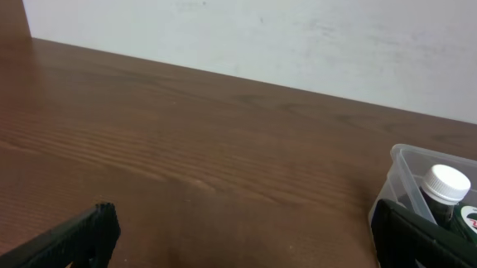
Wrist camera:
Left or right: where is the white cap at pixel <445, 185> relative to the jaws?
Answer: Right
Aligning with the bottle at pixel <467, 221>. Lateral correction? Vertical correction? Round it. Say it as you would aloud.
Answer: Twenty-one centimetres to the right, twelve centimetres down
Tell me the along-axis distance from the gripper's tips to the bottle at pixel <467, 221>. Round it. Say it as you would aloud.
Answer: Eleven centimetres
How deep is the white cap at pixel <445, 185> relative to the fingertips, in the gripper's pointing direction? Round it. Say it as you would aloud.
Answer: Ten centimetres
